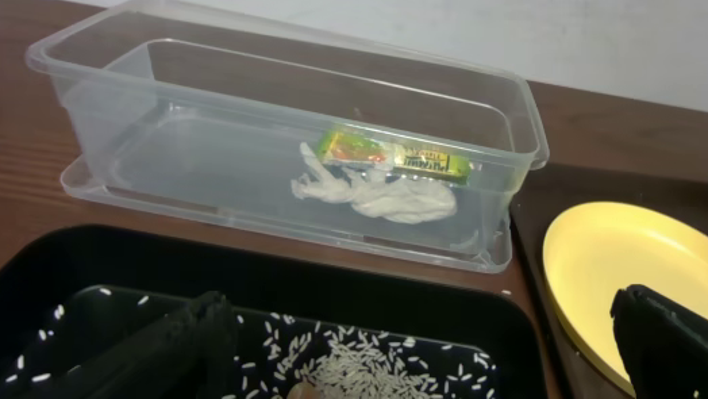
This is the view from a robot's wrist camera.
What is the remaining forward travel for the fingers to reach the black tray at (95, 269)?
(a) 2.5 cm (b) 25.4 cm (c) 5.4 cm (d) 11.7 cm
(d)
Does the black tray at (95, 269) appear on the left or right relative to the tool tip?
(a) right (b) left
(b)
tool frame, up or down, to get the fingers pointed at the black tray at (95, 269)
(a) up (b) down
(b)
